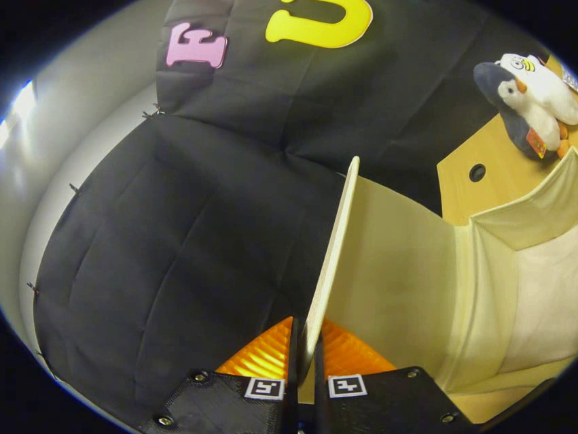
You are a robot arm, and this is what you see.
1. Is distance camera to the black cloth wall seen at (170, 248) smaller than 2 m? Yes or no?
yes
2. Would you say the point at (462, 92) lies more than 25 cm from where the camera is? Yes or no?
yes
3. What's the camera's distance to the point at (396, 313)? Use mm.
164 mm
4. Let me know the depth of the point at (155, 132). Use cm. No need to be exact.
88 cm
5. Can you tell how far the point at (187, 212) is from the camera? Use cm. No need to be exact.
73 cm
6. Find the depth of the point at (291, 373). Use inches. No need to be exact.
3 in
